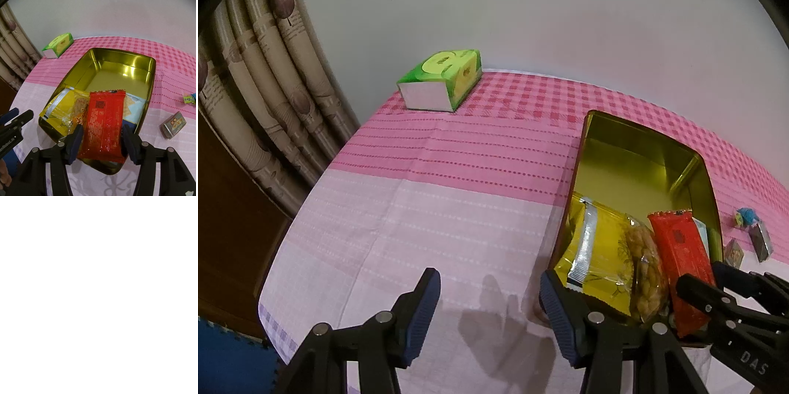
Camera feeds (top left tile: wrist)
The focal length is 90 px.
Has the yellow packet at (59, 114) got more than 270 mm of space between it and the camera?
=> No
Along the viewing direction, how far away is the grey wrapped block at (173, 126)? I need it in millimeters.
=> Relative to the camera, the grey wrapped block at (173, 126) sits at a depth of 114 mm.
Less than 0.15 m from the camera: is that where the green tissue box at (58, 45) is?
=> No
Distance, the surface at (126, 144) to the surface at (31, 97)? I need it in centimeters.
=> The estimated distance from the surface at (31, 97) to the surface at (126, 144) is 34.5 cm.
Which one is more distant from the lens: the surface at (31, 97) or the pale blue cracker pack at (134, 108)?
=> Between the surface at (31, 97) and the pale blue cracker pack at (134, 108), the one lying at greater depth is the surface at (31, 97).
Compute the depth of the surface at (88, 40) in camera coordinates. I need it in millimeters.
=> Seen from the camera, the surface at (88, 40) lies at a depth of 367 mm.
